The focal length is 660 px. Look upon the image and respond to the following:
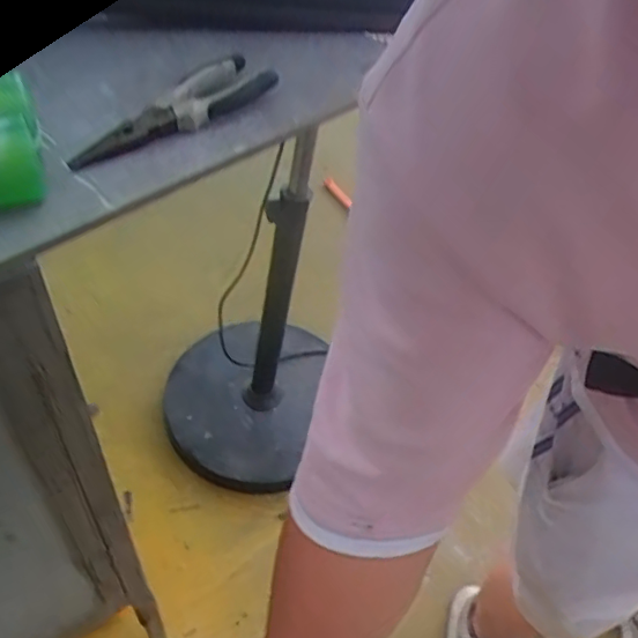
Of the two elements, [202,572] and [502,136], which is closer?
[502,136]

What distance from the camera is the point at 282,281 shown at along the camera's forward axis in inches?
48.93

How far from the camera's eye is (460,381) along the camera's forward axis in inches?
12.56

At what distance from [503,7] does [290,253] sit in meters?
0.950

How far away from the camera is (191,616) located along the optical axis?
3.914 feet

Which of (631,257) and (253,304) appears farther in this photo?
(253,304)

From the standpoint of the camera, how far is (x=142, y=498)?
1316 millimetres

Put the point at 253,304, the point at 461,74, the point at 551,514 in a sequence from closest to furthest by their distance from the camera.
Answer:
the point at 461,74 → the point at 551,514 → the point at 253,304

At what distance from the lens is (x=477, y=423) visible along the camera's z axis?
336 mm

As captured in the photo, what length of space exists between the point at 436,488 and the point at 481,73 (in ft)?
0.756

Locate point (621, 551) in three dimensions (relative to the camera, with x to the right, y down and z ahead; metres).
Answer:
(0.265, 0.204, 0.581)

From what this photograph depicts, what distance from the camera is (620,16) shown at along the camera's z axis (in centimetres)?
19.8

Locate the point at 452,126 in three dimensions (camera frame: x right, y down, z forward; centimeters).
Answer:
(4.6, -6.6, 22.9)

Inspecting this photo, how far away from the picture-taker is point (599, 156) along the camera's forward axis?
217 millimetres

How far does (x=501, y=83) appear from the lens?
21.7 cm

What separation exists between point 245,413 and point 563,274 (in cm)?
125.8

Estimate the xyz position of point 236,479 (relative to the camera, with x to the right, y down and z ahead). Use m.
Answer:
(-0.164, 0.318, 1.318)

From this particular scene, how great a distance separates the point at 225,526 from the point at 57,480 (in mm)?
744

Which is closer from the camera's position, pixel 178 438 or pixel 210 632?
pixel 210 632

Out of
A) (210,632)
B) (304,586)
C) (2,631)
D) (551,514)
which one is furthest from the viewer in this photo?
(210,632)

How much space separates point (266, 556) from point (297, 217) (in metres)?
0.687

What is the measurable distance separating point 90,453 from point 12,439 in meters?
0.107

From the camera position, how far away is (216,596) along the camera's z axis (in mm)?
1230
